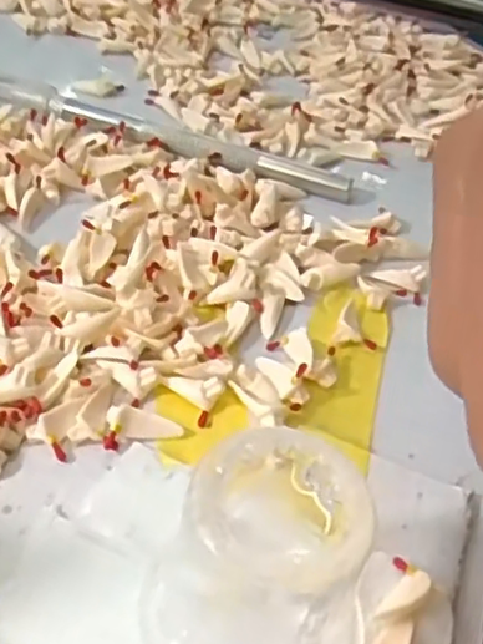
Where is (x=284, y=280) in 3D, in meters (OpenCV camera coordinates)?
(0.011, -0.011, 0.208)

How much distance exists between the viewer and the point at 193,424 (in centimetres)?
17.3

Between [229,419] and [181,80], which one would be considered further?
[181,80]

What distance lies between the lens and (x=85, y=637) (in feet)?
0.44

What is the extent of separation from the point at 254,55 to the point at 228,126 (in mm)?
59

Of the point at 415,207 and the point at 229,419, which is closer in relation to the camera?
the point at 229,419

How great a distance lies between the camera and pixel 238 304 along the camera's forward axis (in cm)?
19.9

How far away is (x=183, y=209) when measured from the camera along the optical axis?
0.723 feet

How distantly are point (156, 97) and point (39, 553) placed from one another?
0.584 feet

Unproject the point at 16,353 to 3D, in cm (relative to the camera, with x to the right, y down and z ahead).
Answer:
(-5.0, 0.7, 17.5)

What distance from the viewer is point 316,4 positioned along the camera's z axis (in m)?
0.34

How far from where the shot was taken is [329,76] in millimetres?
291

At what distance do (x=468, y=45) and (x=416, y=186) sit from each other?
9.9 centimetres

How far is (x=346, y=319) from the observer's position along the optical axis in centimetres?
19.8

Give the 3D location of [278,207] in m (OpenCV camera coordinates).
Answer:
(0.011, -0.034, 0.232)

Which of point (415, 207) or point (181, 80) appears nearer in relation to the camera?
point (415, 207)

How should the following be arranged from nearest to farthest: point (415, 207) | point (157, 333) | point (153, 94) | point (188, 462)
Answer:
point (188, 462), point (157, 333), point (415, 207), point (153, 94)

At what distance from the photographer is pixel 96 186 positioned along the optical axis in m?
0.23

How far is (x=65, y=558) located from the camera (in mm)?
144

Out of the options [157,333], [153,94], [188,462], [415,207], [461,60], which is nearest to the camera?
[188,462]

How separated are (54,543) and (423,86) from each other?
0.22 m

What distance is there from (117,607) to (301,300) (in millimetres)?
94
